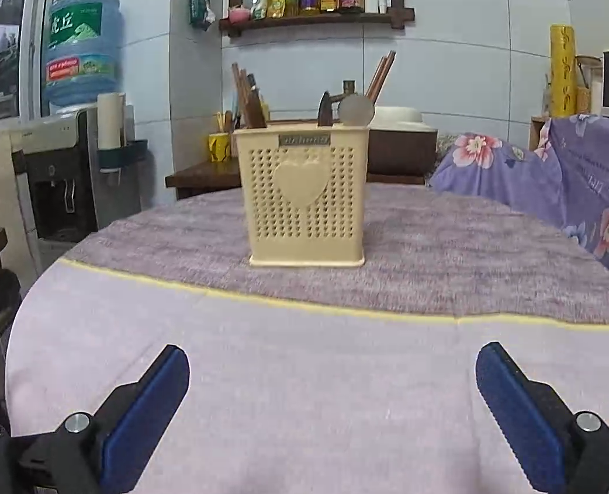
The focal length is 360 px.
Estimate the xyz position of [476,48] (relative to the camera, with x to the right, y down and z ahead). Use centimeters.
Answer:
(65.3, -77.7, 112.3)

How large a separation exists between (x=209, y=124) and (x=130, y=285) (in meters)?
1.11

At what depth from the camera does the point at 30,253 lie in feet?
3.35

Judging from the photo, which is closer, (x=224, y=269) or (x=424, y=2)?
(x=224, y=269)

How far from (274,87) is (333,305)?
4.119 feet

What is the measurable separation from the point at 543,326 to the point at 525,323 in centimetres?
1.9

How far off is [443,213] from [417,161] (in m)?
0.38

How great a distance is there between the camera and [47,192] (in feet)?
3.24

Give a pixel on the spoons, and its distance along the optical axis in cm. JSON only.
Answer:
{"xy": [352, 108], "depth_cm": 33.0}

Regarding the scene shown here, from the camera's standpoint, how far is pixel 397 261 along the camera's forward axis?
1.351ft

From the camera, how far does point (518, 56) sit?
108.9 centimetres

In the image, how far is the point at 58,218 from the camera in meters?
1.02

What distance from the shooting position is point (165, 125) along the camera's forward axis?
1.09 m

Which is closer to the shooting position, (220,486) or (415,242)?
(220,486)

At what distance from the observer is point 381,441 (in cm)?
17.9

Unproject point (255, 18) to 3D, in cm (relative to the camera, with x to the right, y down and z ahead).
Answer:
(-20.8, -88.4, 118.9)

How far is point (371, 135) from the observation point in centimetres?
89.2

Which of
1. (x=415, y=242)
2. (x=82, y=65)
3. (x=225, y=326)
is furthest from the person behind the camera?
(x=82, y=65)
